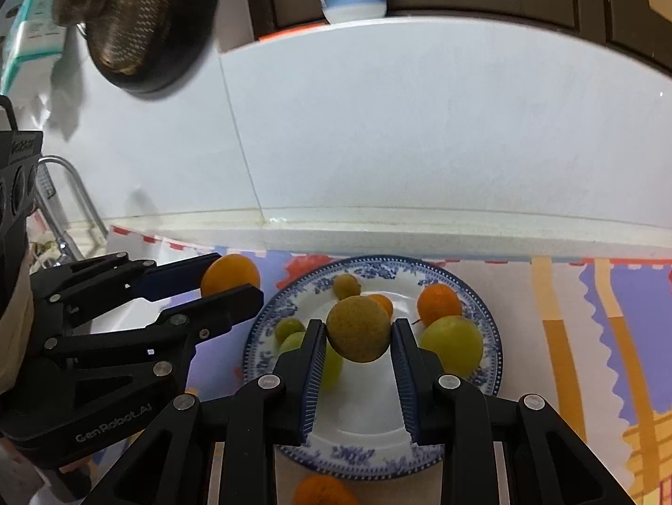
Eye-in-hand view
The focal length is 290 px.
I'm about to grab the brownish-yellow round fruit. How wide is it?
a) 0.3 inches
b) 0.5 inches
c) 1.0 inches
d) 0.1 inches
c) 1.0 inches
For this image, determine the depth of the plate.
a) 2.4 inches
b) 8.9 inches
c) 4.6 inches
d) 17.1 inches
b) 8.9 inches
Work out how far the brownish-yellow round fruit near x=359, y=335 is from the plate near x=490, y=325.
a) 3.7 inches
b) 1.1 inches
c) 2.1 inches
d) 6.6 inches
d) 6.6 inches
Estimate how far from the lens the brownish-yellow round fruit is.
a) 4.2 inches
b) 7.6 inches
c) 1.3 inches
d) 2.3 inches
a) 4.2 inches
